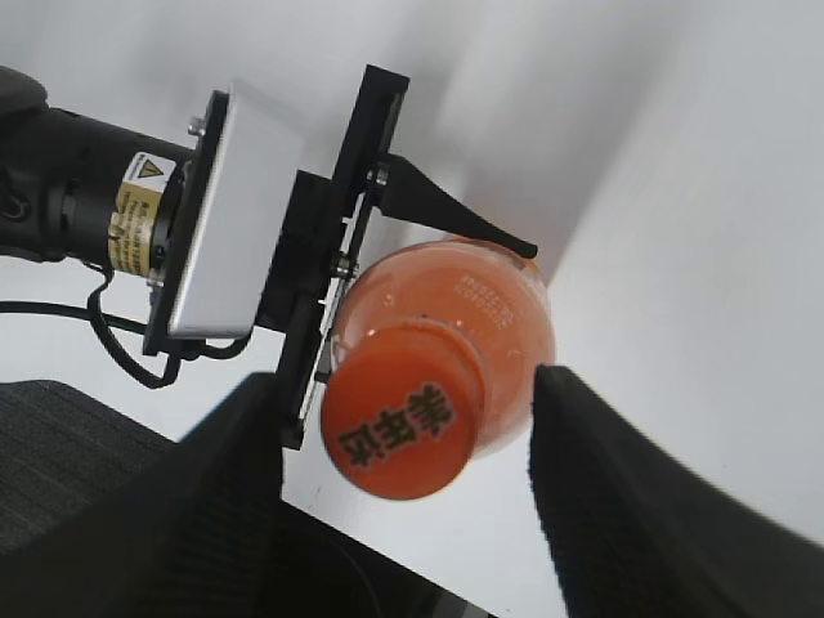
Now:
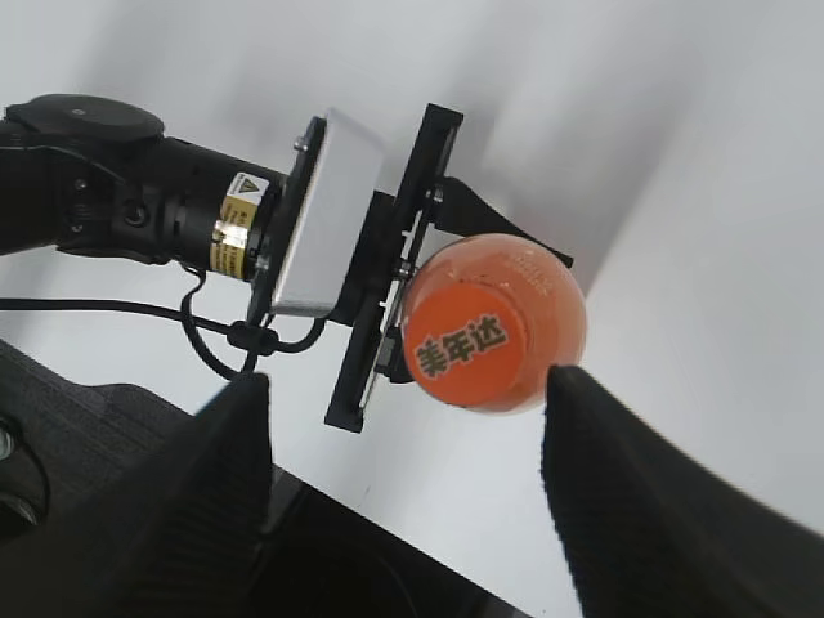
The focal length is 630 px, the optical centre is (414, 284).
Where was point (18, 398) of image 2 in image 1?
out of view
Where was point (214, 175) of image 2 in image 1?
[107, 157]
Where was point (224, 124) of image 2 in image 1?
[137, 83]
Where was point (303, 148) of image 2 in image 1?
[200, 133]
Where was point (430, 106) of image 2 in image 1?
[370, 67]
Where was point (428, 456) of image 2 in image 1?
hidden
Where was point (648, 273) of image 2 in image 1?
[617, 253]
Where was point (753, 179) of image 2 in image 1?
[734, 148]
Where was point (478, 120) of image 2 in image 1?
[428, 77]
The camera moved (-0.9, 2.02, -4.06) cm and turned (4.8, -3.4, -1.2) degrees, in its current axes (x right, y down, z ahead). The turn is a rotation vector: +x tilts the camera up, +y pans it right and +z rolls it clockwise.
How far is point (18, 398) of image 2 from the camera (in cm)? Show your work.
In image 1: out of view, so can't triangulate
Depth by eye ~ 136.9 cm
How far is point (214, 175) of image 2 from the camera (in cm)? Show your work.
In image 1: (107, 157)
Lens distortion: small
Without the rotation = (107, 157) rotated by (-4.8, 3.4, 1.2) degrees = (158, 208)
Shift in x = 158 - 214 = -56 px
Pixels from centre = 158 - 414 = -256 px
Depth = (focal length * move right - pixels from centre * move ahead) / shift = (630 * (-0.9) - (-256) * (-4.06)) / (-56) = (-567 - 1039.36) / (-56) = -1606.36 / (-56) = 28.7 cm
